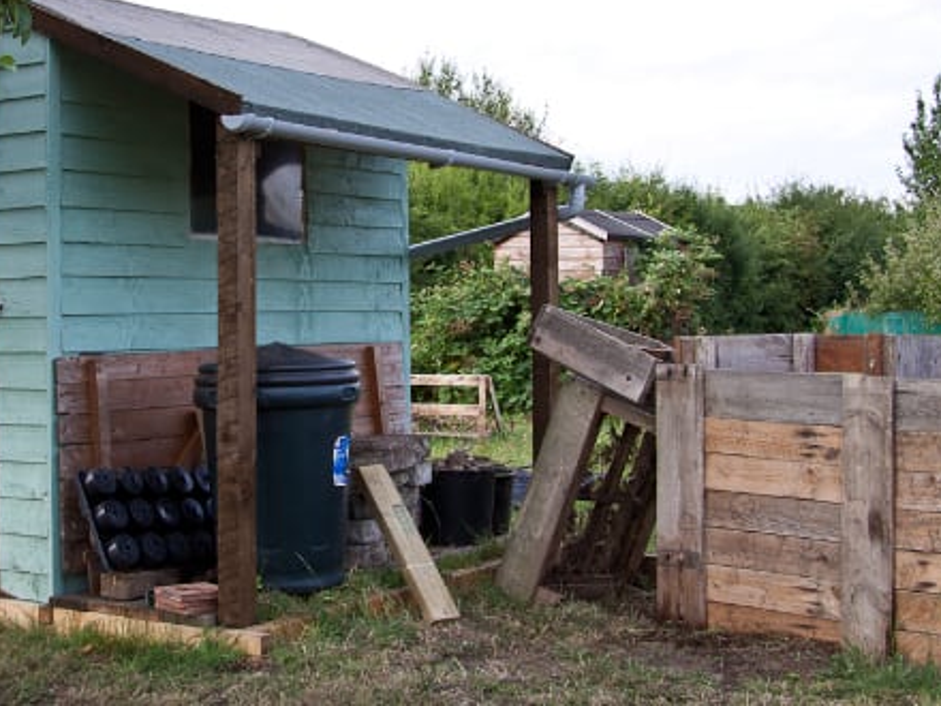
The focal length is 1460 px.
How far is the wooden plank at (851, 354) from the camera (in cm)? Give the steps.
Edge pixels: (814, 355), (887, 355)
Actual size ≈ 37.0 cm
Apparent size = 887 - 814 = 73 px
Distance from the camera = focal length * actual size / apparent size = 1460 * 37.0 / 73 = 740.0 cm
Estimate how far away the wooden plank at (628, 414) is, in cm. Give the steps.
Edge pixels: (601, 403), (655, 423)
Actual size ≈ 27.4 cm
Apparent size = sqrt((655 - 601)^2 + (423 - 403)^2) = 58 px
Distance from the camera = focal length * actual size / apparent size = 1460 * 27.4 / 58 = 689.7 cm
